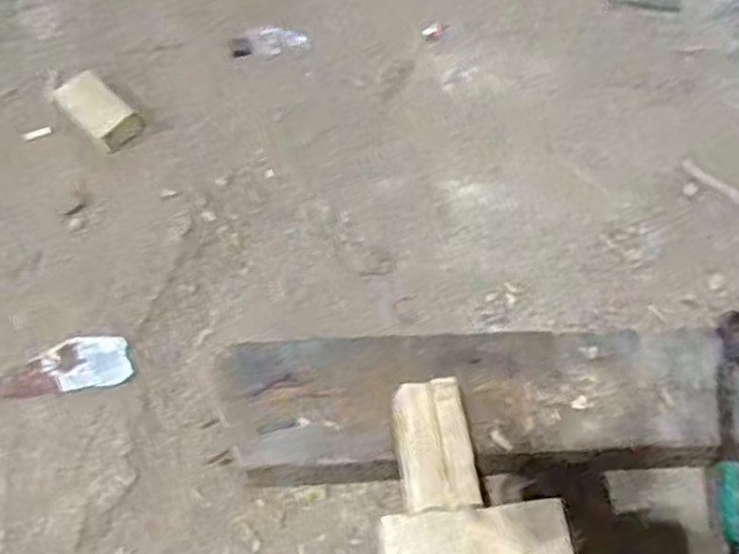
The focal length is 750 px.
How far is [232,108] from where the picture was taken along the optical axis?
0.89 meters

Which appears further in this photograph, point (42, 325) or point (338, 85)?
point (338, 85)

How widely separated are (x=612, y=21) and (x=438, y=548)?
77.6 cm

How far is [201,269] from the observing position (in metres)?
0.78

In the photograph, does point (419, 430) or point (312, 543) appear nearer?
point (419, 430)

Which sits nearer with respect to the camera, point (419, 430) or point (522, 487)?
point (419, 430)

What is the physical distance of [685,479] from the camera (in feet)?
2.33

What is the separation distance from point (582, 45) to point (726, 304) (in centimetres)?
40.0

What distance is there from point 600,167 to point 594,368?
31.7 cm

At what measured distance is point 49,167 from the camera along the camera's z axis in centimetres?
81.8

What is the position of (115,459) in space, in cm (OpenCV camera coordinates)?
(-23.2, 16.6, 67.1)

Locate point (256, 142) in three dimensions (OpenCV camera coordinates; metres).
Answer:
(-0.131, -0.155, 0.864)

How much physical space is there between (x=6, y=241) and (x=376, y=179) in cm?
40.0

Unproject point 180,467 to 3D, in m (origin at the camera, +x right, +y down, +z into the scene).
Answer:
(-0.174, 0.176, 0.679)

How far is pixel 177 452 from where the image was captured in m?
0.69

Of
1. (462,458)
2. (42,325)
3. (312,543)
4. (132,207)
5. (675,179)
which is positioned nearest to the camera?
(462,458)

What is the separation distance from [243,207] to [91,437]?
0.957 ft

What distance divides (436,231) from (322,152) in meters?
0.16

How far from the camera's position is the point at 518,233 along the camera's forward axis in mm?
843

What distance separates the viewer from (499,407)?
64.5cm

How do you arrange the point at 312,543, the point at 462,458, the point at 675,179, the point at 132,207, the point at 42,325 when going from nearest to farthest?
the point at 462,458 < the point at 312,543 < the point at 42,325 < the point at 132,207 < the point at 675,179

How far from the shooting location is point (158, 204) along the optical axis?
809 mm

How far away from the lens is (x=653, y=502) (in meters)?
0.70
